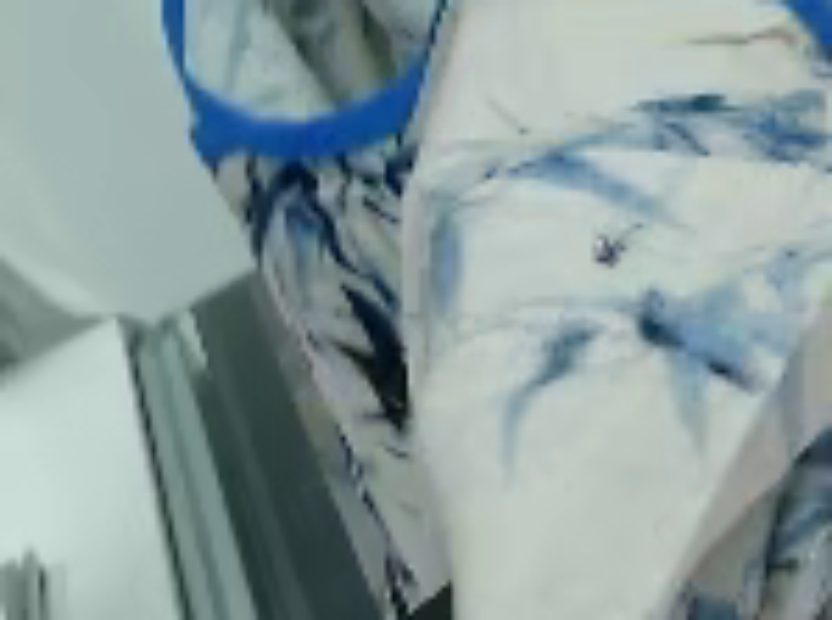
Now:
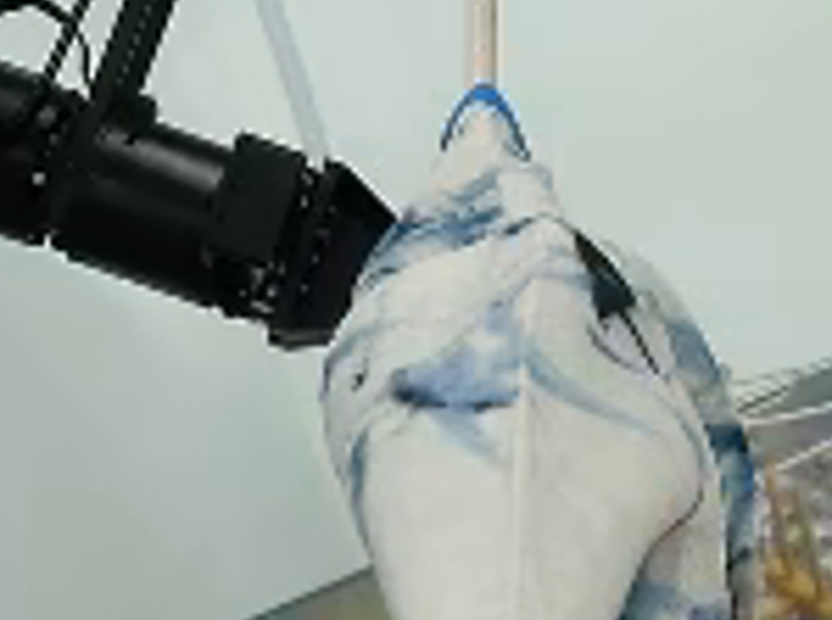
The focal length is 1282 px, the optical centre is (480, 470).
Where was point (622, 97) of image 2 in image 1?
out of view
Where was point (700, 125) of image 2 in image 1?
out of view
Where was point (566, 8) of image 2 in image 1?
out of view
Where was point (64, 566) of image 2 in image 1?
[135, 188]
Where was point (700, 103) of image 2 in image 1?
out of view
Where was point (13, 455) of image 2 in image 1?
[67, 66]
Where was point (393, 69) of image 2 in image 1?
out of view
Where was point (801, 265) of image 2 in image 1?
out of view
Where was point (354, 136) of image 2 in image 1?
out of view
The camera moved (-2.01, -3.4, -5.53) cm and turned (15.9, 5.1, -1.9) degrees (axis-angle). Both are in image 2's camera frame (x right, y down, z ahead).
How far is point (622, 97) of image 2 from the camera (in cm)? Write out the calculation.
Match in image 1: out of view, so can't triangulate
Depth ≈ 127.1 cm
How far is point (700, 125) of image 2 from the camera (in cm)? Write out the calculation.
Match in image 1: out of view, so can't triangulate
Depth ≈ 130.3 cm
